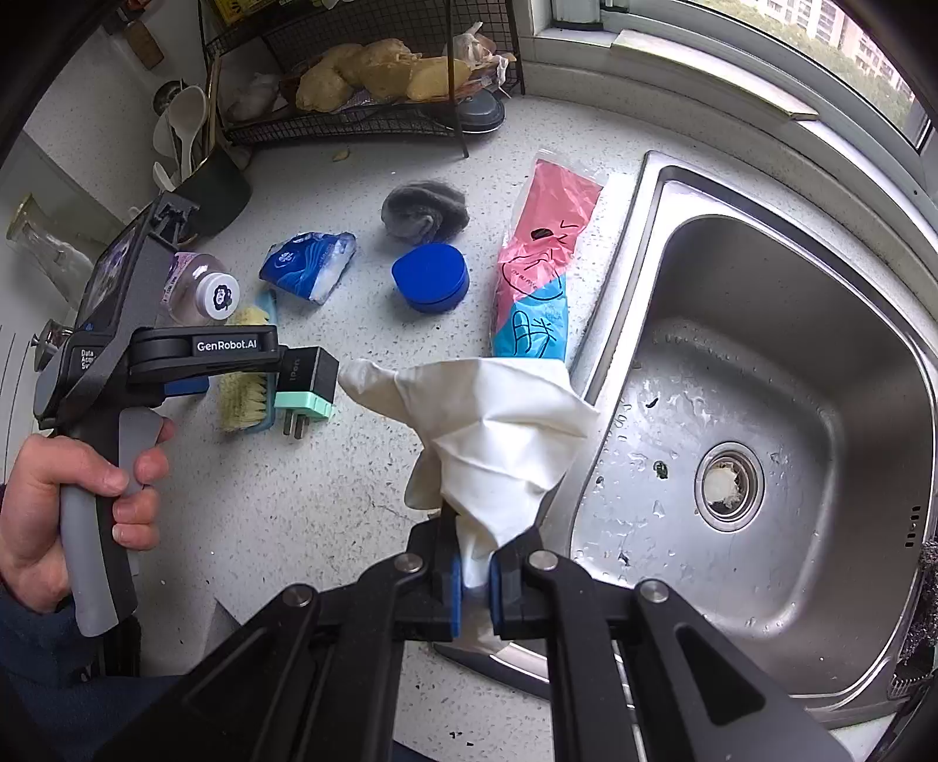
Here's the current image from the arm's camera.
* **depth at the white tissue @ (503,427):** 3.7 inches
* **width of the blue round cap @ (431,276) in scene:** 1.6 inches
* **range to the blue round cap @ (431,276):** 7.7 inches
